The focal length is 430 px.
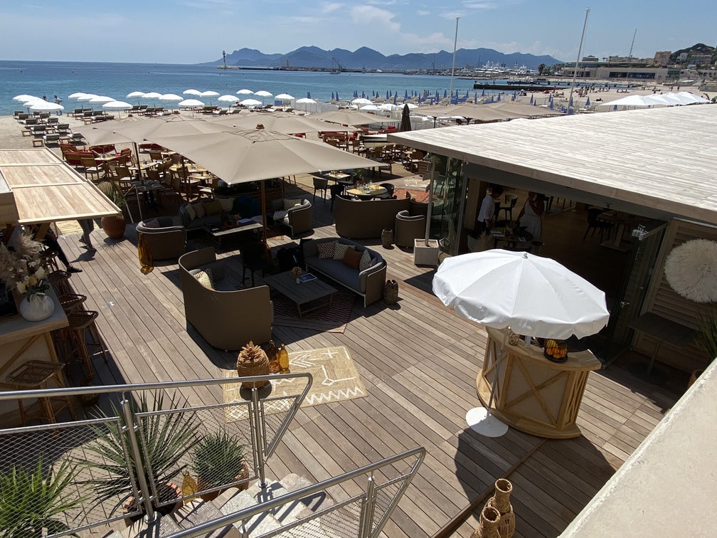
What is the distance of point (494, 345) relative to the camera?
5.41 meters

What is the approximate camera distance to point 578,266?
9.75 meters

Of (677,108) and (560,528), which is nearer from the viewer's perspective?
(560,528)

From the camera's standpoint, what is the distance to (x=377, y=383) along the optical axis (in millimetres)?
5895

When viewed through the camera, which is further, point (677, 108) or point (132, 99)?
point (132, 99)

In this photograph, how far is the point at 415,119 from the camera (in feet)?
80.3

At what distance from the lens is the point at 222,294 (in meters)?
6.12

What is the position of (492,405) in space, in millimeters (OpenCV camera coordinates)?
(1702, 1730, 5438)

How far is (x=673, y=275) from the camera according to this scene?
604 centimetres

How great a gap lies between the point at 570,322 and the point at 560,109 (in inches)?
1453

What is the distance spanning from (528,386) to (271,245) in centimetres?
721

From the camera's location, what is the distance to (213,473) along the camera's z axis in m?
3.89

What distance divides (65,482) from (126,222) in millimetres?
10530

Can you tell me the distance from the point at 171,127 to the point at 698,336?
12776mm

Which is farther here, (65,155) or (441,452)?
(65,155)

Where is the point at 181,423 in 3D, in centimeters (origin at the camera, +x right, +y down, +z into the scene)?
(-203, 176, 490)

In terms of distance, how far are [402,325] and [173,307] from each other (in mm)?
4079

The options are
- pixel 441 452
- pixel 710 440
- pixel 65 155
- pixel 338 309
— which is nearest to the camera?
pixel 710 440

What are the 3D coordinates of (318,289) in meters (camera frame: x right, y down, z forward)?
(-0.71, 0.36, 7.58)

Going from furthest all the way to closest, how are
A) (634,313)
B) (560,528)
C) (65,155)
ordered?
(65,155) → (634,313) → (560,528)

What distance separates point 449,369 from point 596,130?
26.5ft

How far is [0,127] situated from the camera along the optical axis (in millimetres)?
30938

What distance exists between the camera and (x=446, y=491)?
4.34 m
